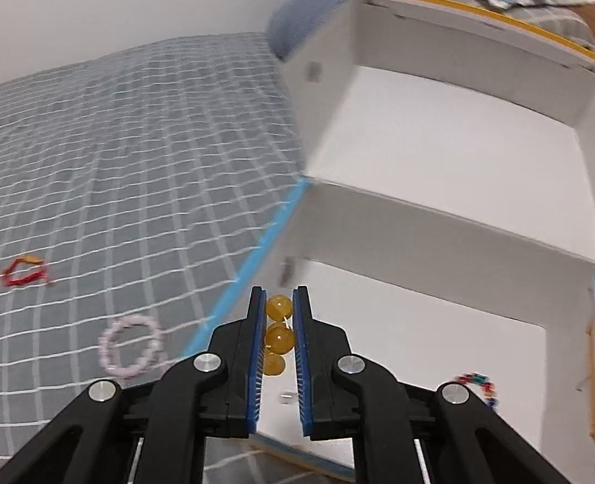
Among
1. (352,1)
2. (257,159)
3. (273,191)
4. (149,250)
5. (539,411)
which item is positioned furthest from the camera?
(257,159)

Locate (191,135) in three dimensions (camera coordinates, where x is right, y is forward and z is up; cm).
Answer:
(-21.2, 63.0, 21.3)

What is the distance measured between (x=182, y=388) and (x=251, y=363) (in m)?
0.020

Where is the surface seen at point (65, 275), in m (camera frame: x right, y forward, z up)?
(-0.290, 0.351, -0.049)

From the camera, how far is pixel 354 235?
1.140 ft

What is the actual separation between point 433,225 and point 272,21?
869 millimetres

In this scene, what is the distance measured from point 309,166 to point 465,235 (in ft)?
0.545

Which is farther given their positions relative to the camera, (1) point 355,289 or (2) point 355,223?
(1) point 355,289

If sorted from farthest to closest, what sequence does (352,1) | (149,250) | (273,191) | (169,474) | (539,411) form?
(273,191) → (149,250) → (352,1) → (539,411) → (169,474)

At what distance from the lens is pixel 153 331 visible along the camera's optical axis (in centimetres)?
31.3

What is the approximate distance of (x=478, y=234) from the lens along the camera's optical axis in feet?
0.939

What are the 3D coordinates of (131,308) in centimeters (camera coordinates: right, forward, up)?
(-17.9, 33.0, -7.5)

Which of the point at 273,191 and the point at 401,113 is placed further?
the point at 273,191

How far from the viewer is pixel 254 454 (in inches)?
9.72

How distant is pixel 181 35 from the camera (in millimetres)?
945

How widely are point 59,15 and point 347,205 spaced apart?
3.755ft

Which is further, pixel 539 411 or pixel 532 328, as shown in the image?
pixel 532 328

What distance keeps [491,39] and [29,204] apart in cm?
74.6

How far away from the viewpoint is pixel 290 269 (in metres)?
0.362

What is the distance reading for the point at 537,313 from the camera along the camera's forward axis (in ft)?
1.038

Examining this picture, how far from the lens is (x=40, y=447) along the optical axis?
40 millimetres

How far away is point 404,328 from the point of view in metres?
0.339

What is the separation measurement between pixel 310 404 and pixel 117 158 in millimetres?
629
